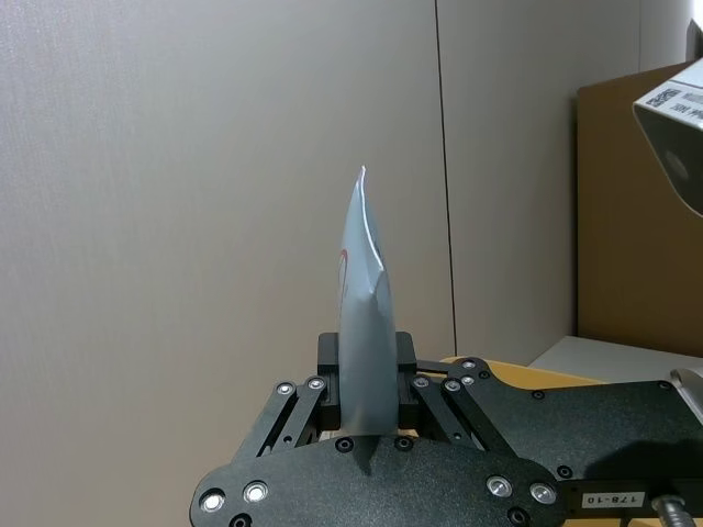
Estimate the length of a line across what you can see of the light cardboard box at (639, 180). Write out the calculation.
Real span ≈ 50.4 cm
Endpoints: (639, 74), (639, 345)
Apparent span = 345 − 74 = 271 px
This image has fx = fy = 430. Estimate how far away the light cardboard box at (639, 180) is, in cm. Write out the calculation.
Depth = focal length × real span / apparent span = 430 × 50.4 / 271 = 80.0 cm
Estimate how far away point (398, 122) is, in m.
0.508
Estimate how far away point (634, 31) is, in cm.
108.9
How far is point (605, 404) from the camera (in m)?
0.174
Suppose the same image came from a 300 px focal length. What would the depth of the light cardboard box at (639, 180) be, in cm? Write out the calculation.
Depth = focal length × real span / apparent span = 300 × 50.4 / 271 = 55.8 cm
